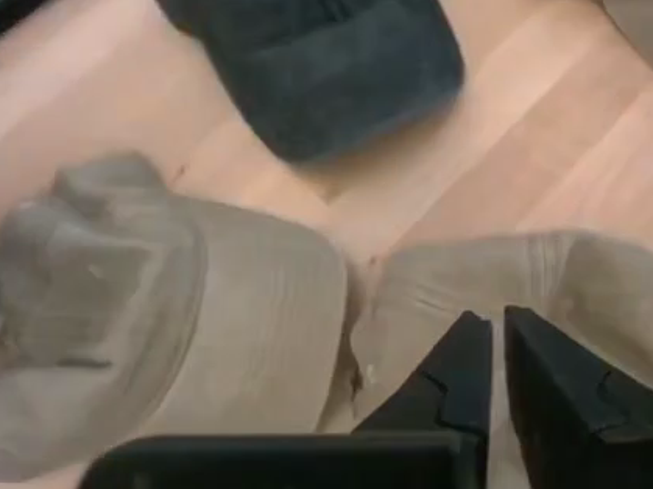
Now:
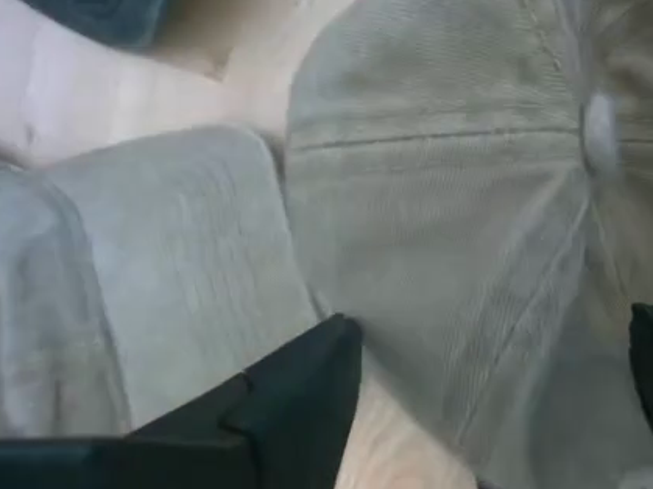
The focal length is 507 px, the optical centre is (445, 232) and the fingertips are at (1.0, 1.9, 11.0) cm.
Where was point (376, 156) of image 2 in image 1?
[439, 316]
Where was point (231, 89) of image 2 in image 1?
[332, 213]
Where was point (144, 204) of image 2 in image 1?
[255, 260]
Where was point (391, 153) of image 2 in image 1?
[447, 318]
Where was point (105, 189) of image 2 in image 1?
[232, 237]
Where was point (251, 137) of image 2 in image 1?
[337, 252]
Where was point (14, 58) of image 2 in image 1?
[201, 124]
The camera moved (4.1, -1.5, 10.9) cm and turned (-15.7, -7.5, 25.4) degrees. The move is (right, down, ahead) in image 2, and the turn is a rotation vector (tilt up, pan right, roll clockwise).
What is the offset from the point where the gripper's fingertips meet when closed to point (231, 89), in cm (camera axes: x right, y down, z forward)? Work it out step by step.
Match in image 1: (332, 213)
Lens distortion: small
Without the rotation = (332, 213) rotated by (15.7, 7.5, -25.4) degrees = (368, 113)
Disparity in x = 368 − 231 = 137 px
Pixels from centre = 368 − 445 = -77 px
Depth = (focal length × move right − pixels from centre × move ahead) ÷ disparity = (507 × 4.1 − (-77) × 10.9) ÷ 137 = (2078.7 − (-839.3)) ÷ 137 = 2918 ÷ 137 = 21.3 cm
Right of the camera = (x − centre x) × depth ÷ focal length = (231 − 445) × 21.3 ÷ 507 = -9.0 cm
Down from the camera = (y − centre y) × depth ÷ focal length = (89 − 232) × 21.3 ÷ 507 = -6.0 cm
Offset = (right, down, depth) − fingertips = (-9.0, -6.0, 21.3) − (1.0, 1.9, 11.0) = (-10.0, -7.9, 10.3) cm
Between the fingers? no
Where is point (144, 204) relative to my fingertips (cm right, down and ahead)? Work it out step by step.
Match in image 1: (255, 260)
Lens distortion: small
Without the rotation = (255, 260) rotated by (15.7, 7.5, -25.4) degrees = (325, 188)
Disparity in x = 325 − 144 = 181 px
Pixels from centre = 325 − 445 = -120 px
Depth = (focal length × move right − pixels from centre × move ahead) ÷ disparity = (507 × 4.1 − (-120) × 10.9) ÷ 181 = (2078.7 − (-1308)) ÷ 181 = 3386.7 ÷ 181 = 18.7 cm
Right of the camera = (x − centre x) × depth ÷ focal length = (144 − 445) × 18.7 ÷ 507 = -11.1 cm
Down from the camera = (y − centre y) × depth ÷ focal length = (204 − 232) × 18.7 ÷ 507 = -1.0 cm
Offset = (right, down, depth) − fingertips = (-11.1, -1.0, 18.7) − (1.0, 1.9, 11.0) = (-12.1, -2.9, 7.7) cm
Between the fingers? no
